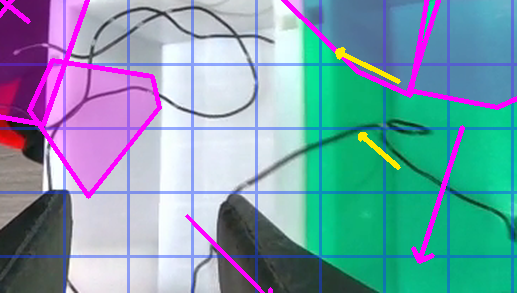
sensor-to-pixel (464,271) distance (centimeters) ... 25.8
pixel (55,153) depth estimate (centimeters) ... 26.0
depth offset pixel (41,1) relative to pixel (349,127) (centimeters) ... 11.0
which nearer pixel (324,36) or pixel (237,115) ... pixel (324,36)
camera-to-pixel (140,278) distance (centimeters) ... 30.6
